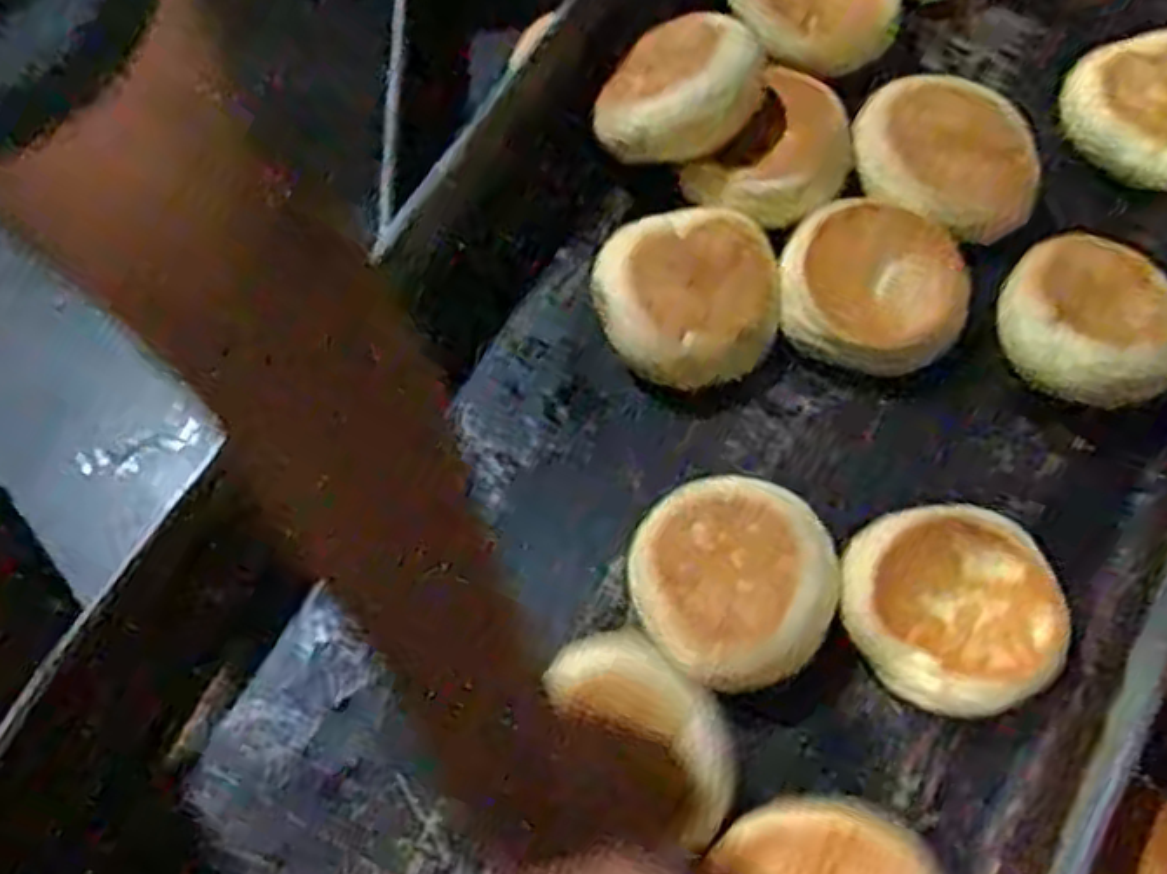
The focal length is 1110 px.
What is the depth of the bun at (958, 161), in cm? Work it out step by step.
Opposite edges: (854, 161), (1040, 161)
Actual size ≈ 9.3 cm
Size in pixels = 1040 - 854 = 186 px
Depth = focal length × actual size / size in pixels = 1110 × 9.3 / 186 = 55.5 cm
